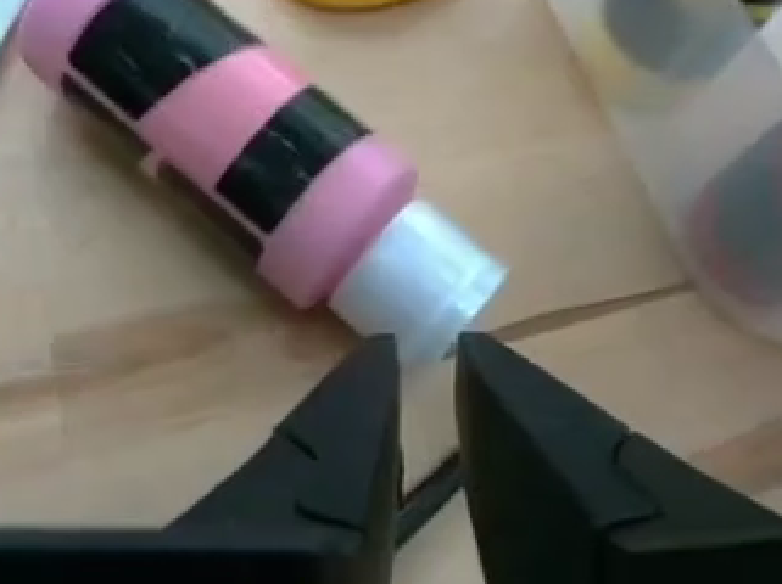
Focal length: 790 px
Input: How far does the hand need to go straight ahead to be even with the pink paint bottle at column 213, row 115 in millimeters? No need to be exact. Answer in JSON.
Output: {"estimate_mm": 39}
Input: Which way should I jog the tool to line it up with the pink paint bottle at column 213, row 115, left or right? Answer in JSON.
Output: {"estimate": "left"}
